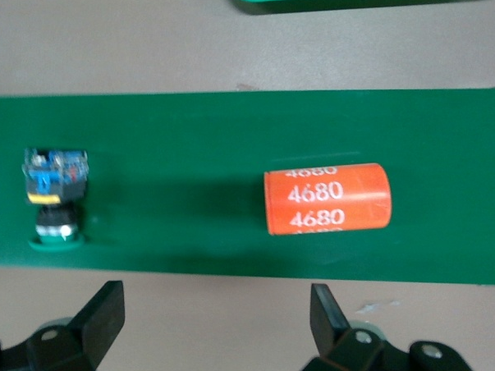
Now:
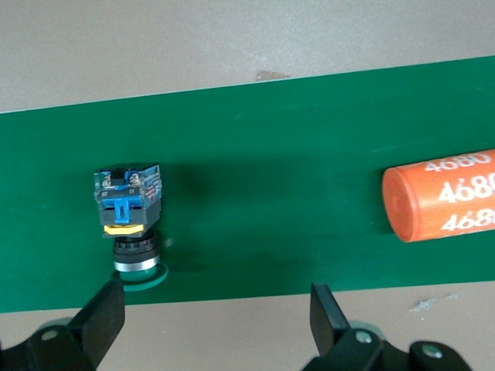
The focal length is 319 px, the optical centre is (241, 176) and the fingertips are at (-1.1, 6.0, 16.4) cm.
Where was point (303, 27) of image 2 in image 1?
[279, 50]
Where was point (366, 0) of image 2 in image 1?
[334, 33]
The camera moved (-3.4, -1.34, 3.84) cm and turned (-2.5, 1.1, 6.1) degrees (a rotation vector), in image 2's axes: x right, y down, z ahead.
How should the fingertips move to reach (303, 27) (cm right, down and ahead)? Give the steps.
In image 1: (279, 50)
Lens distortion: small
Without the rotation = (279, 50) rotated by (2.5, -1.1, -6.1) degrees = (259, 31)
Shift in x = 259 − 303 = -44 px
Pixels from centre = 259 − 241 = 18 px
Depth = (focal length × move right − pixels from centre × move ahead) / shift = (319 × (-3.4) − 18 × 3.84) / (-44) = (-1084.6 − 69.12) / (-44) = -1153.72 / (-44) = 26.2 cm
Right of the camera = (x − centre x) × depth / focal length = (303 − 241) × 26.2 / 319 = 5.1 cm
Down from the camera = (y − centre y) × depth / focal length = (27 − 176) × 26.2 / 319 = -12.2 cm
Offset = (right, down, depth) − fingertips = (5.1, -12.2, 26.2) − (-1.1, 6.0, 16.4) = (6.2, -18.2, 9.8) cm
If I closed now, would that point be between the fingertips? no
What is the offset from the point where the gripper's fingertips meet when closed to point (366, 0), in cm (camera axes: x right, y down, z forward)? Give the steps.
In image 1: (334, 33)
Lens distortion: small
Without the rotation = (334, 33) rotated by (2.5, -1.1, -6.1) degrees = (313, 8)
Shift in x = 313 − 366 = -53 px
Pixels from centre = 313 − 241 = 72 px
Depth = (focal length × move right − pixels from centre × move ahead) / shift = (319 × (-3.4) − 72 × 3.84) / (-53) = (-1084.6 − 276.48) / (-53) = -1361.08 / (-53) = 25.7 cm
Right of the camera ≈ 10.2 cm
Down from the camera ≈ -14.4 cm
Offset = (right, down, depth) − fingertips = (10.2, -14.4, 25.7) − (-1.1, 6.0, 16.4) = (11.3, -20.4, 9.3) cm
If I closed now, would that point be between the fingertips? no
